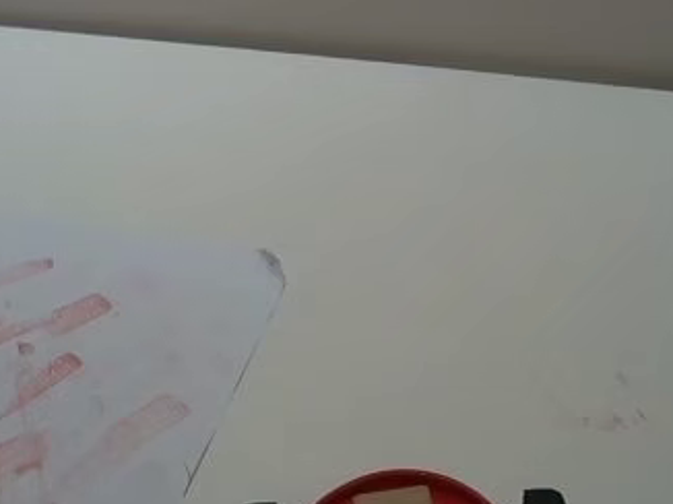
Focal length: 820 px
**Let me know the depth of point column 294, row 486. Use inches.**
9.1

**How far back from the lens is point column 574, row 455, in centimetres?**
23.1

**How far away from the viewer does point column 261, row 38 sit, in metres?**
0.424

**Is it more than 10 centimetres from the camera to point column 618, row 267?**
Yes.

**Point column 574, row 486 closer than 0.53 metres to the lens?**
Yes.

